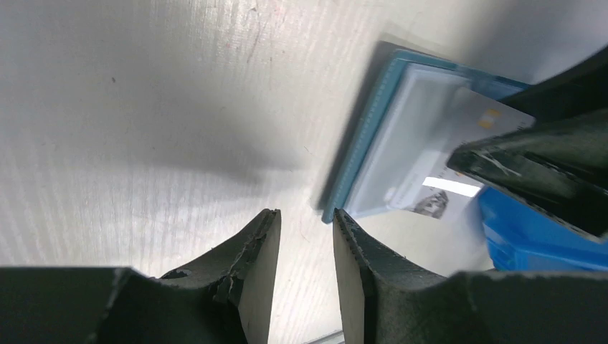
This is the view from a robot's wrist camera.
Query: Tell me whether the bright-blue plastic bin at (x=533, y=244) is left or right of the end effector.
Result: Right.
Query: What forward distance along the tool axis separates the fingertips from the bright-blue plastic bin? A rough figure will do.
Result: 37 mm.
